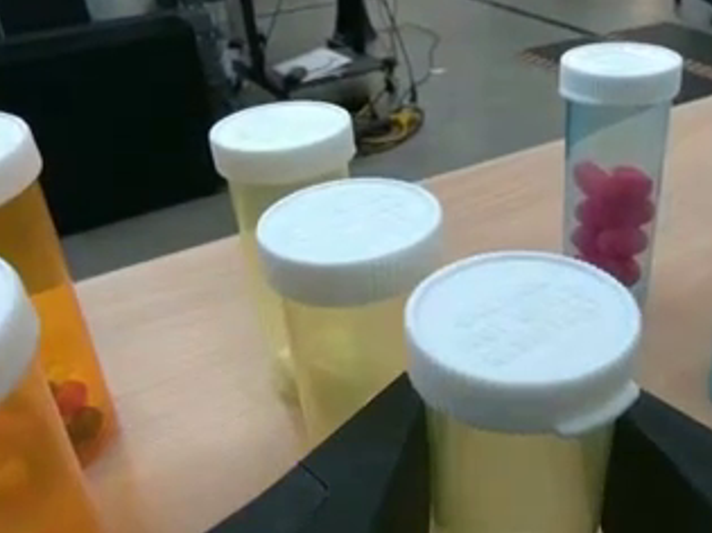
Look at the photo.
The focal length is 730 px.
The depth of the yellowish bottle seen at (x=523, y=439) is eight centimetres.
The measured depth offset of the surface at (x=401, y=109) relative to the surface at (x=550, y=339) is two hundred ninety-seven centimetres.
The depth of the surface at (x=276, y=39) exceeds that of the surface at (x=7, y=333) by three hundred sixty-seven centimetres.
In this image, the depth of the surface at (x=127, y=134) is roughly two hundred forty-three centimetres.
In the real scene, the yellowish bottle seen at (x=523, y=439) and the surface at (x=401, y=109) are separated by three hundred five centimetres, point to point.
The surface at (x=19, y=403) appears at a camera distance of nine centimetres.
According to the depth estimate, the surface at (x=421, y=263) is ten centimetres from the camera.
